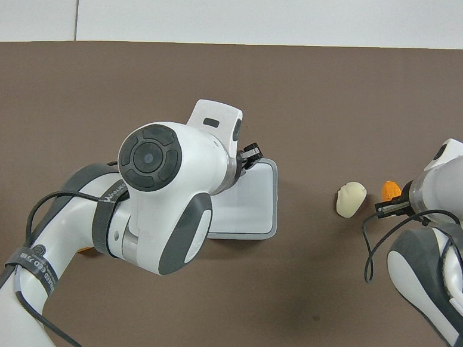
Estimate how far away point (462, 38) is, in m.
0.938
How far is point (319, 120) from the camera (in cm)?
90.4
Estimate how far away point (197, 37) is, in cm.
93.3
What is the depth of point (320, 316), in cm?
85.2
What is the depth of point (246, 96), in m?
0.917
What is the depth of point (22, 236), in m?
0.859
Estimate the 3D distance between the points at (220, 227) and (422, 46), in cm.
63.1
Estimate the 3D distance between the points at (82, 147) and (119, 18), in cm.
31.4
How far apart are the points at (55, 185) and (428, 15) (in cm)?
92.4
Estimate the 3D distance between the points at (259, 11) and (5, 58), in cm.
58.7
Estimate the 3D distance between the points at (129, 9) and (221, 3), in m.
0.212
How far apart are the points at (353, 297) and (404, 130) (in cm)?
38.1
